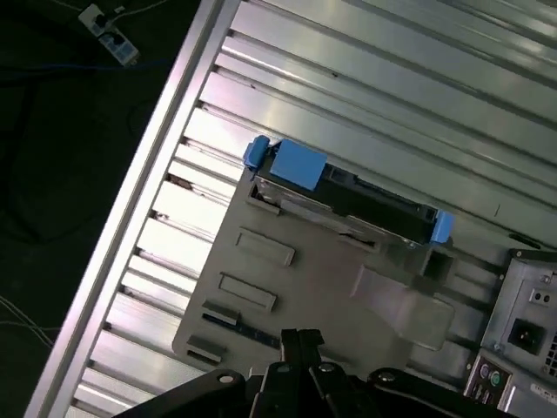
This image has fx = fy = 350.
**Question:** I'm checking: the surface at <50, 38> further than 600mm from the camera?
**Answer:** Yes

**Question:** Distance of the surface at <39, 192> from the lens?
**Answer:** 1174mm

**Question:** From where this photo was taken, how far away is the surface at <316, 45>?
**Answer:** 350mm

